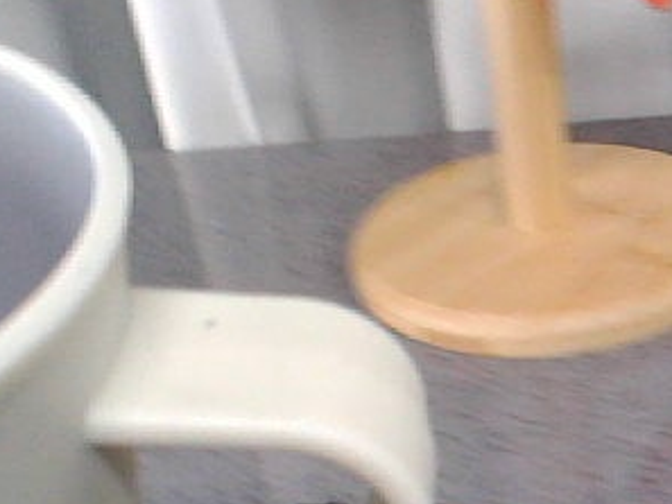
distance from camera to point (625, 473)	0.28 metres
point (650, 290) depth from viewpoint	0.33 metres
point (623, 152) depth (from camera)	0.42 metres
lens-to-point (109, 279) distance	0.09 metres
